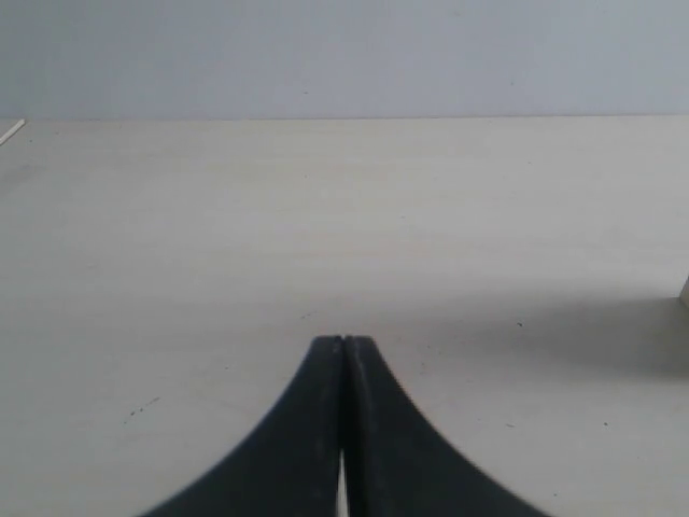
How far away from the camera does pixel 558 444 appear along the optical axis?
29.7 centimetres

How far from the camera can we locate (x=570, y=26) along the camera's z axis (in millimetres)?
593

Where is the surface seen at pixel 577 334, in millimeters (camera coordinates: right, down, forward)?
(160, 68, 364)

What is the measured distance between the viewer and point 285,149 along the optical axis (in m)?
0.590

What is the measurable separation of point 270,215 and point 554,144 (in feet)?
1.101

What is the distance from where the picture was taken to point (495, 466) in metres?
0.286

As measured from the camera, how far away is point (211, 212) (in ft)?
1.594

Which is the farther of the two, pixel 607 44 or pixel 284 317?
pixel 607 44

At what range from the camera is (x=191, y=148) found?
0.592 meters

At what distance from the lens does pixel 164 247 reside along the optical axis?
44.4 cm

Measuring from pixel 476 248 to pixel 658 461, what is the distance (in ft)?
0.652

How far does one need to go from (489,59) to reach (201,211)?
37.1 centimetres

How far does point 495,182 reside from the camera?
0.531 meters

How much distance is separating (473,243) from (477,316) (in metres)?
0.087

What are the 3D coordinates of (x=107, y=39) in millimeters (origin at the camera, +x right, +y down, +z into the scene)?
(-258, -214, 587)

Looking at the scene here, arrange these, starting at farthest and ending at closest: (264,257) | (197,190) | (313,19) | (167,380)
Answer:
(313,19) → (197,190) → (264,257) → (167,380)

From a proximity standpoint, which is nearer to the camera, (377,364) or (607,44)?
(377,364)

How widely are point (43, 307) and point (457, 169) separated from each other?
39.2cm

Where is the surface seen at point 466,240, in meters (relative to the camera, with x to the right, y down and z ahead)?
(0.106, 0.006, 0.451)

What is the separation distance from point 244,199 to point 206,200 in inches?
1.43

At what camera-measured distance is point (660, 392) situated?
0.325 meters

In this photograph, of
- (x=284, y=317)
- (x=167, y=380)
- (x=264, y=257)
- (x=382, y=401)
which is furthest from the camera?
(x=264, y=257)

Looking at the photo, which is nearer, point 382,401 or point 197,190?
point 382,401
